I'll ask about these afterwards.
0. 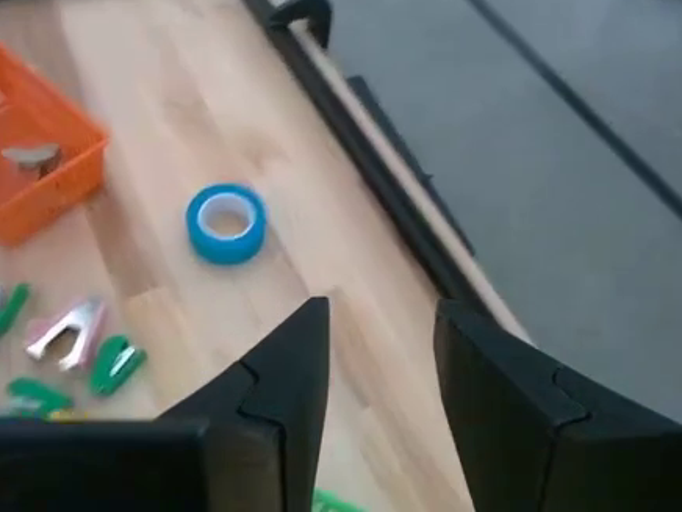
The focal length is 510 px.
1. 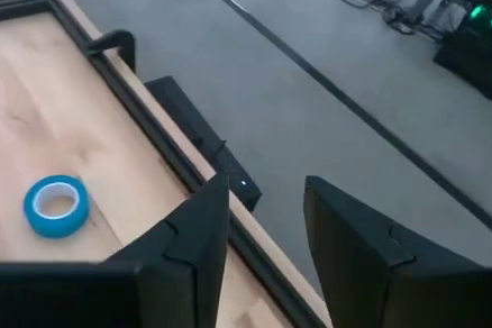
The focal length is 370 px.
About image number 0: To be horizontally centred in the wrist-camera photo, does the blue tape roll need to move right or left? right
